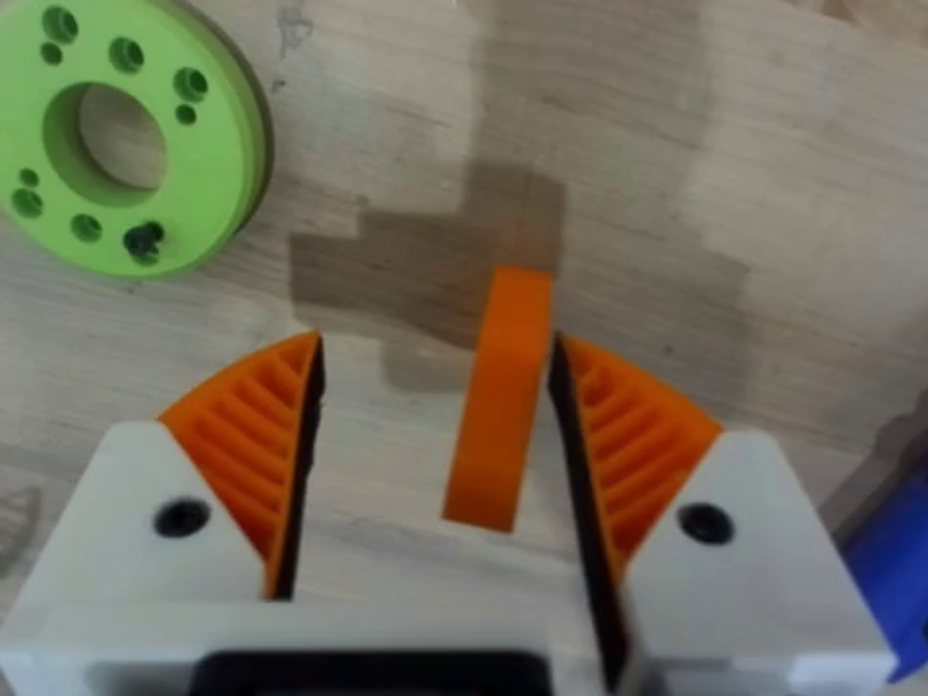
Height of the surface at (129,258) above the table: 0.9 inches
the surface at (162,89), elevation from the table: 0.9 inches
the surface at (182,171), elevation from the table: 0.9 inches
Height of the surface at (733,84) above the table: 0.0 inches
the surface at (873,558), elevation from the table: 1.1 inches
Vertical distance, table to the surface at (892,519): 0.8 inches
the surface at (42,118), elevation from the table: 0.9 inches
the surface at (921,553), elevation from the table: 1.4 inches
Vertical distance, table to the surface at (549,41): 0.0 inches
